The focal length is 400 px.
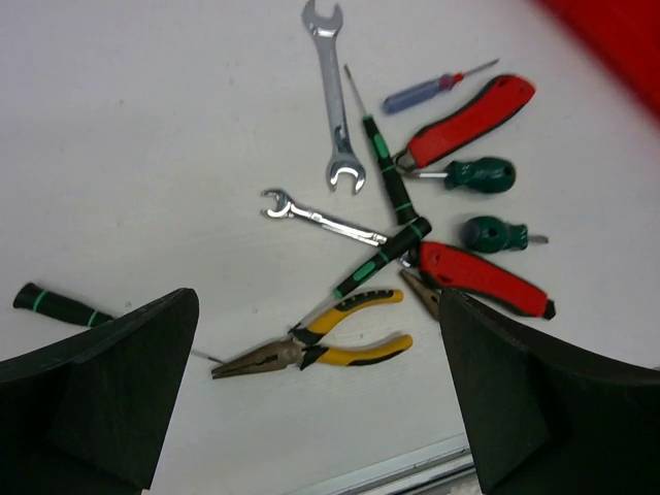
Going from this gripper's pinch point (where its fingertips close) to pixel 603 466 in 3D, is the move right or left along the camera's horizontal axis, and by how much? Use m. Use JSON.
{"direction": "right", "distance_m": 0.049}

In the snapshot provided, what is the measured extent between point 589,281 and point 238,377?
346 mm

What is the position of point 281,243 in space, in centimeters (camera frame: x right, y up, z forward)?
(-4.1, 0.7, 32.3)

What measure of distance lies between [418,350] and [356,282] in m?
0.084

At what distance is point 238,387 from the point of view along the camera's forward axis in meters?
0.307

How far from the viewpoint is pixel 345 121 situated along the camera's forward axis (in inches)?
13.52

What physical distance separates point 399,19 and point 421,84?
0.066 metres

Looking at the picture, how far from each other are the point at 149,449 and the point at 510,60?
43.6 cm

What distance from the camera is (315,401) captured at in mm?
321

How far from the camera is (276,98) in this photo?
331 mm

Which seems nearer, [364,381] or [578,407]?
[578,407]

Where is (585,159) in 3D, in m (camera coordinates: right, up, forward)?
(0.258, 0.096, 0.407)

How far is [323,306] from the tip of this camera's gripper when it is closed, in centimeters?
18.0

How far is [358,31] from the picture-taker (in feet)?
1.162

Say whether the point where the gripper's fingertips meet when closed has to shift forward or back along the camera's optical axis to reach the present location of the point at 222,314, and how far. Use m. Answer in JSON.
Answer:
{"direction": "forward", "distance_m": 0.159}

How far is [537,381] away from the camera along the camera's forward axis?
0.078 metres

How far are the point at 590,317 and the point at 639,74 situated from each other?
0.810 ft

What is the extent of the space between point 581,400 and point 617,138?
46.4 cm

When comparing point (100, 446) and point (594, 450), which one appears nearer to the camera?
point (594, 450)

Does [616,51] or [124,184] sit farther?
[616,51]

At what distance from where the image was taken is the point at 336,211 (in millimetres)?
337

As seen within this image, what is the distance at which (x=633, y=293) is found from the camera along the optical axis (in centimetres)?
41.0

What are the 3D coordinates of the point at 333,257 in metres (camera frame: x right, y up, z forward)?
(0.001, -0.003, 0.333)

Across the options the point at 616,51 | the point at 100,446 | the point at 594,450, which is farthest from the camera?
the point at 616,51

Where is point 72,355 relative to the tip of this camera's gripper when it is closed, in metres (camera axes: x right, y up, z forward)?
(-0.050, -0.005, -0.064)

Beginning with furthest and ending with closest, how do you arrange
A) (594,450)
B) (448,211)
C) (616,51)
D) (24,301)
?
(616,51)
(448,211)
(24,301)
(594,450)

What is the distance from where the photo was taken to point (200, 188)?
311 millimetres
